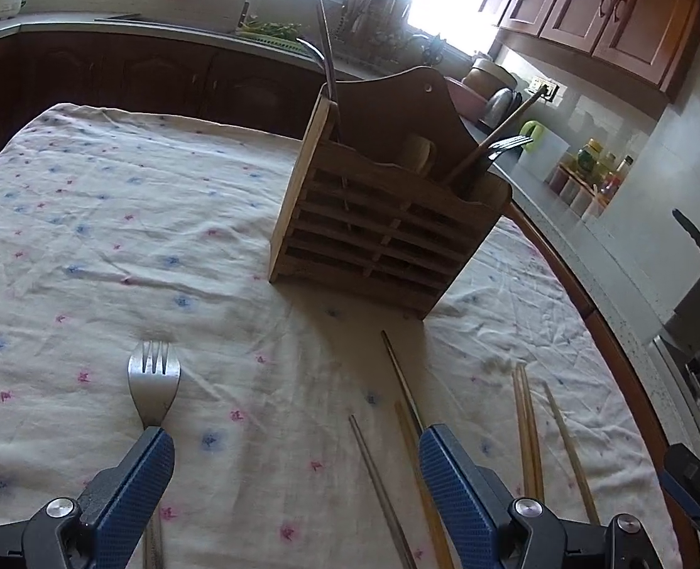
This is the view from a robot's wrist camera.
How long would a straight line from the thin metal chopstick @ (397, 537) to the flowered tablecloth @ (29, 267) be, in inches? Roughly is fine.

Just about 11 inches.

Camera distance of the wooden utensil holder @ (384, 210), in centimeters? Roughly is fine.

I'd say 26 centimeters.

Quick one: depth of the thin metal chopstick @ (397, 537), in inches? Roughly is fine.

Maybe 7 inches.

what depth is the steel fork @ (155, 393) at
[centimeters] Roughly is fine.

17 centimeters or so.

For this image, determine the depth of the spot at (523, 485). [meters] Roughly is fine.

Somewhere near 0.24 meters.

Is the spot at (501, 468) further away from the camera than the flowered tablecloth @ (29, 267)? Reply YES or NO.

YES

